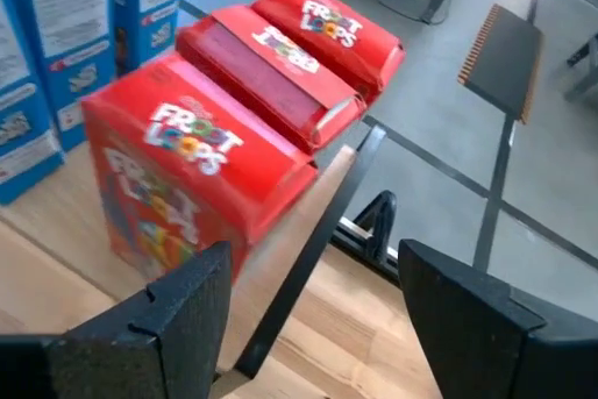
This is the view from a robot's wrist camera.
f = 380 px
> Lateral offset direction of the red box at (x=348, y=42) relative to the TCP: left or right?
right
> At what distance from the camera does the red box at (x=348, y=42) appear? (in cm)
17.1
